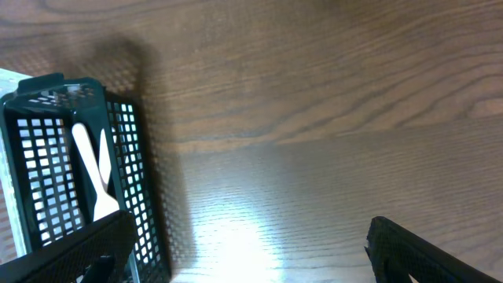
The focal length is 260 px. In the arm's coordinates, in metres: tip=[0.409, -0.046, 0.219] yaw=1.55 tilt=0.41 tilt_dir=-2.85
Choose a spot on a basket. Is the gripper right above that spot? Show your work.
Basket: at (138, 157)
Where the gripper would land: (274, 160)
Offset right in the image ≈ -0.169 m
Offset up in the image ≈ 0.002 m
Image right, in the arm's axes = (cos(yaw), sin(yaw)) = (cos(1.55), sin(1.55)) = (0.021, 1.000)
Image up, in the arm's axes = (-sin(yaw), cos(yaw)) = (-1.000, 0.021)
Move = offset right × image right + offset up × image up = -0.169 × (0.021, 1.000) + 0.002 × (-1.000, 0.021) = (-0.006, -0.169) m
New position = tip + move = (0.409, -0.046) + (-0.006, -0.169) = (0.403, -0.215) m
Length of the move = √((-0.006)² + (-0.169)²) = 0.169 m
Lined up (within 0.02 m)? 0.169 ≥ 0.02, so no
